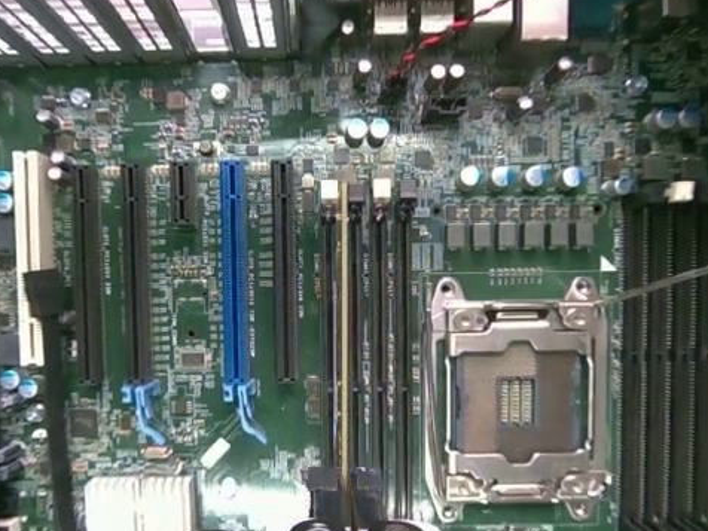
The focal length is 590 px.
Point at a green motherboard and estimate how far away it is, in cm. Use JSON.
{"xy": [266, 225], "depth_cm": 24.4}
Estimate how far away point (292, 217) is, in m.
0.239
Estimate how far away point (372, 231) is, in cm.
24.0
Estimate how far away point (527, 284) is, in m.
0.243
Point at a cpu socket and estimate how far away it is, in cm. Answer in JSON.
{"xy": [515, 368], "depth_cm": 24.2}
